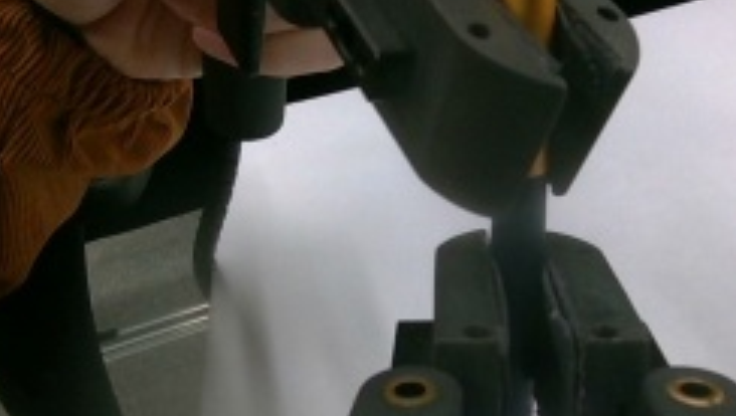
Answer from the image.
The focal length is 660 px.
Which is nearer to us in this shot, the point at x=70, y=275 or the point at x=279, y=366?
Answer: The point at x=279, y=366.
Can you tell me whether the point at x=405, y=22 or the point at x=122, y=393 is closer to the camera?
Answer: The point at x=405, y=22.
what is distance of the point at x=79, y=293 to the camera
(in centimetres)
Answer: 47.2cm.
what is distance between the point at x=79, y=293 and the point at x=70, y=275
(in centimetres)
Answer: 1.9cm.
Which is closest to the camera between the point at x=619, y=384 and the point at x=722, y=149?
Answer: The point at x=619, y=384.
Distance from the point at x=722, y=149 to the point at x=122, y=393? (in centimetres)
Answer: 125.2cm.
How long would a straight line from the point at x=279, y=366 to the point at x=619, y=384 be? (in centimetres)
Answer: 23.4cm.
